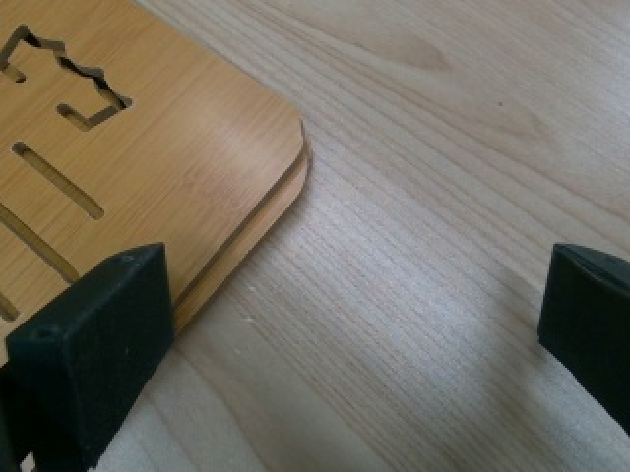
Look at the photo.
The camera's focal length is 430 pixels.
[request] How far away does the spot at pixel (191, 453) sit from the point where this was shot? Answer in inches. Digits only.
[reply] 3.9
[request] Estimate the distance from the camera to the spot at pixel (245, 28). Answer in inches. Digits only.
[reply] 5.4
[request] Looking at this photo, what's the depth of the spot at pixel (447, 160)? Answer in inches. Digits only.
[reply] 4.6
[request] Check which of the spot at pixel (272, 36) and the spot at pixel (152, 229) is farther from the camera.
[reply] spot at pixel (272, 36)
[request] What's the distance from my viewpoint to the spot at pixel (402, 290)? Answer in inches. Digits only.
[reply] 4.2
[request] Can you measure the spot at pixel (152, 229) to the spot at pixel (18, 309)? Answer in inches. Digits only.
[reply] 1.4
